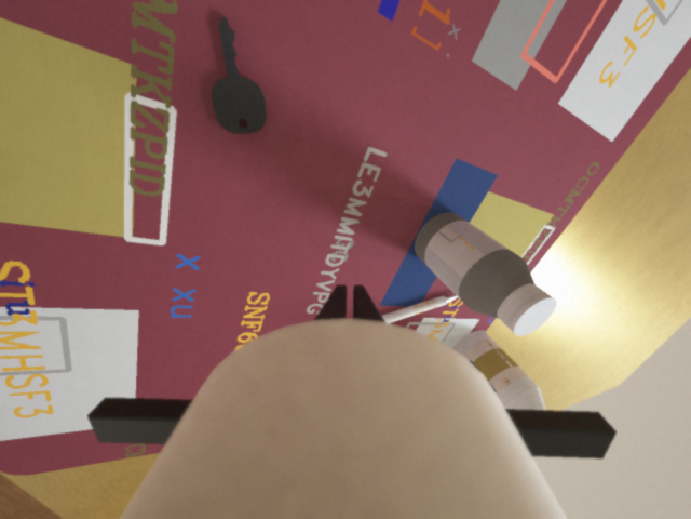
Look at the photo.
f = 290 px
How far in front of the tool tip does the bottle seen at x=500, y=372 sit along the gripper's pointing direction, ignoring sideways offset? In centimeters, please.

13.4 cm.

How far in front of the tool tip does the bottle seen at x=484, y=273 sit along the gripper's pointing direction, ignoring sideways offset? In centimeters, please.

5.2 cm.

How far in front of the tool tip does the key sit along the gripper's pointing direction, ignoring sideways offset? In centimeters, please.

4.3 cm.

